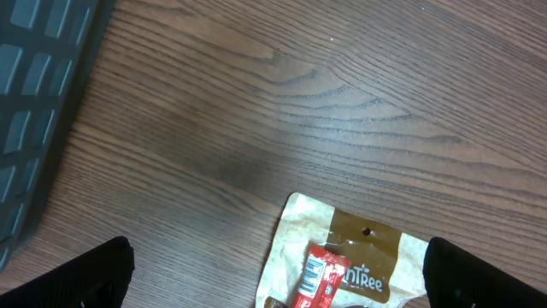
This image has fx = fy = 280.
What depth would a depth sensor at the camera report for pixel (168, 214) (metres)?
0.252

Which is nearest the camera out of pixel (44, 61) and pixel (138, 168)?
pixel (44, 61)

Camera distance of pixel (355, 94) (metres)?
0.243

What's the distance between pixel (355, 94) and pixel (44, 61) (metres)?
0.222

